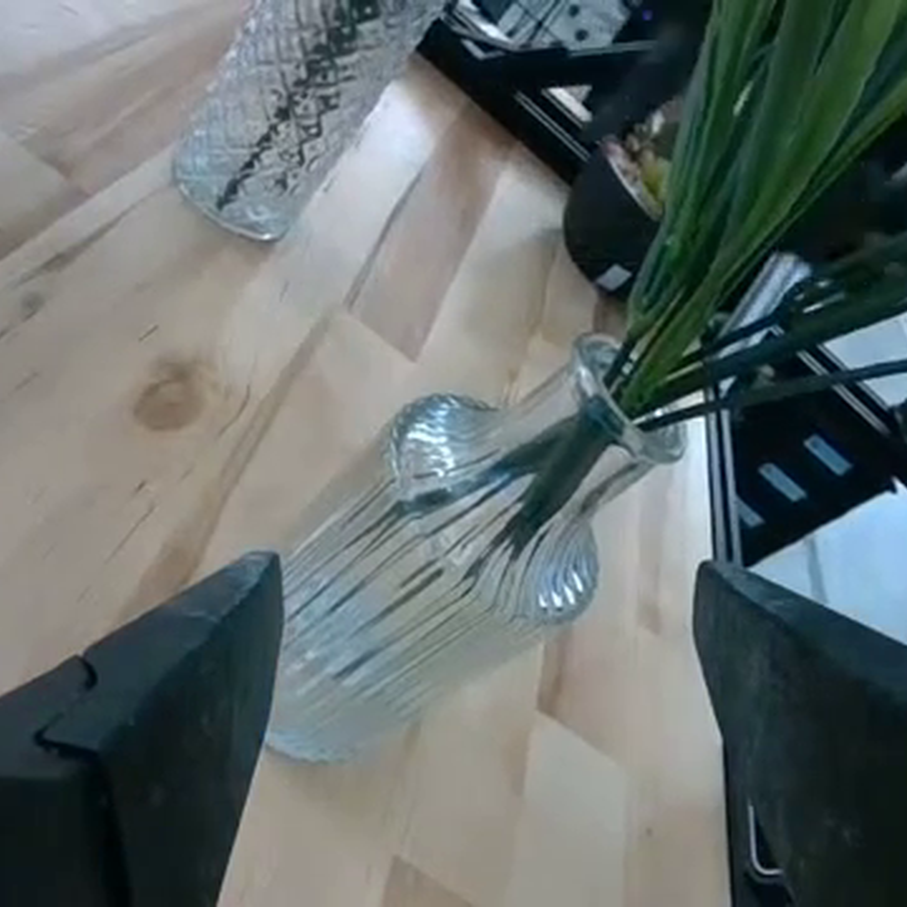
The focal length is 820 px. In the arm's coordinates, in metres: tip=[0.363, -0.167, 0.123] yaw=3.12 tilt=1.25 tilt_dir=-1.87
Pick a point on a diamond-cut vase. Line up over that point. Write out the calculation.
Diamond-cut vase: pixel (316, 54)
Spot straight below the gripper: (120, 866)
Offset right in the picture ≈ -0.033 m (measured in the arm's xy plane; from this camera angle, the point appears right of the landing spot)
Offset up in the picture ≈ 0.241 m
Picture right, in the arm's axes = (cos(yaw), sin(yaw)) = (cos(3.12), sin(3.12)) = (-1.000, 0.022)
Picture up, in the arm's axes = (-sin(yaw), cos(yaw)) = (-0.022, -1.000)
Move = offset right * picture right + offset up * picture up = -0.033 * (-1.000, 0.022) + 0.241 * (-0.022, -1.000) = (0.028, -0.242) m
Goal = tip + move = (0.363, -0.167) + (0.028, -0.242) = (0.391, -0.409) m
Length of the move = sqrt(0.028^2 + (-0.242)^2) = 0.244 m
Lined up to begin with (within 0.02 m)? 0.244 >= 0.02, so no
